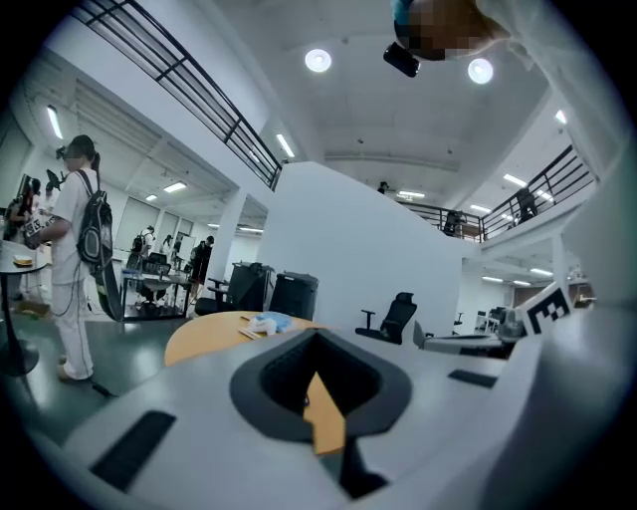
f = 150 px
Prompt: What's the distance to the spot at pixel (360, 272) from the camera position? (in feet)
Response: 7.8

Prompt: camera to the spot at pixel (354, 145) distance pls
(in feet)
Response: 15.7

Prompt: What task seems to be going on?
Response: The gripper seems to be held over a round wooden table with a few small items on it, perhaps to pick something up.

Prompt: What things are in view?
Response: A round wooden table, office chairs, people with backpacks, railings, ceiling lights and a large white wall.

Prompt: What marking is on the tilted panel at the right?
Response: A black and white square pattern

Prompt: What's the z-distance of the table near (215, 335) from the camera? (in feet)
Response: 1.8

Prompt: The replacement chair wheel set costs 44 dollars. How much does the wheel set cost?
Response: 44 dollars

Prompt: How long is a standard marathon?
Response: About 42.2 kilometres

